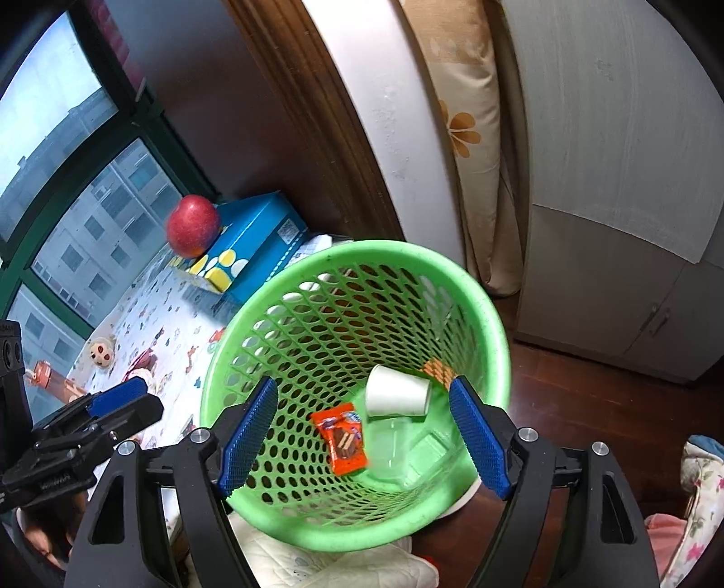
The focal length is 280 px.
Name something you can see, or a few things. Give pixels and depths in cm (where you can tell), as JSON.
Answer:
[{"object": "orange snack wrapper", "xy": [344, 437], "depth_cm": 36.3}, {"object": "green perforated basket", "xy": [385, 249], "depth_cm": 25.7}, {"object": "clear plastic container", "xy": [403, 448]}, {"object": "pale cabinet", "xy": [611, 272]}, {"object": "white paper cup", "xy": [396, 398], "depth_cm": 35.8}]

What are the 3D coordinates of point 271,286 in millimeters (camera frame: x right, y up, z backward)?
(-97, 24, -289)

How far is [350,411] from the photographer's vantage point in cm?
39.7

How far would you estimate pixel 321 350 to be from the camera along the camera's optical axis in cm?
36.1

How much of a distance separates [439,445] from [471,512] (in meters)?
0.418

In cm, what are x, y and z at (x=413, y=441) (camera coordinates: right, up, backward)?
(7.5, -19.1, -36.2)

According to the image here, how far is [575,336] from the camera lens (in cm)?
55.9

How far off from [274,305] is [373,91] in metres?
0.339

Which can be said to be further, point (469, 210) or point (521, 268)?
point (521, 268)

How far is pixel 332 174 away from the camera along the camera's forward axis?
30.3 cm

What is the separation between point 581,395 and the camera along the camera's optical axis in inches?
22.39

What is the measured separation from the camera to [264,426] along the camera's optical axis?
0.323ft

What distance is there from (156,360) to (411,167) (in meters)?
0.596

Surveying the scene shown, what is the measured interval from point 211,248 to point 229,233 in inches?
1.42

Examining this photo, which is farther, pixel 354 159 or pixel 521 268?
pixel 521 268

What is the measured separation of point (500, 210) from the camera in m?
0.630

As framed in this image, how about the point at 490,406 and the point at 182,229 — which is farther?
the point at 182,229

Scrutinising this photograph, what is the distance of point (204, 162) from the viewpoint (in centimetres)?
39.9
